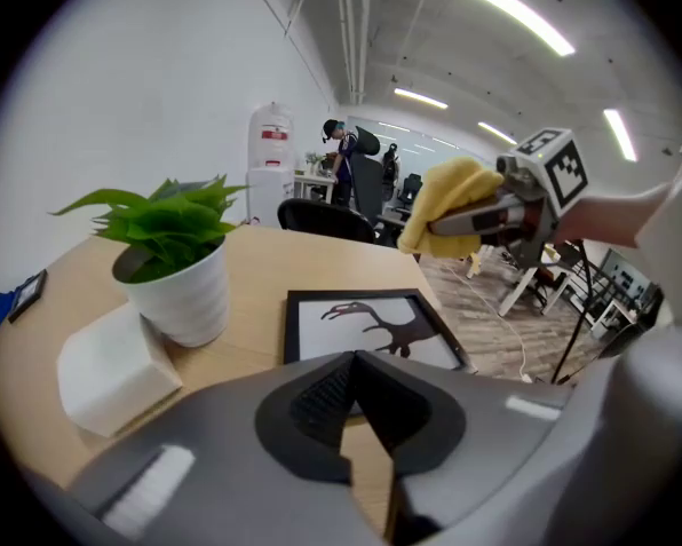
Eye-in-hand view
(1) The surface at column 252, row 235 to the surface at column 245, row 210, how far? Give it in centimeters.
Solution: Roughly 107.6cm.
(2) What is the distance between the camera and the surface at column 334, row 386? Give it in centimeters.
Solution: It's about 7.7cm away.
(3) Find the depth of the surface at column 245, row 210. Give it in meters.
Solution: 1.201m or so.
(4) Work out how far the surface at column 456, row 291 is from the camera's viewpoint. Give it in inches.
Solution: Somewhere near 64.0in.
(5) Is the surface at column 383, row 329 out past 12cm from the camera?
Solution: Yes
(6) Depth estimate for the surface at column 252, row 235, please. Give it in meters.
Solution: Around 0.362m.
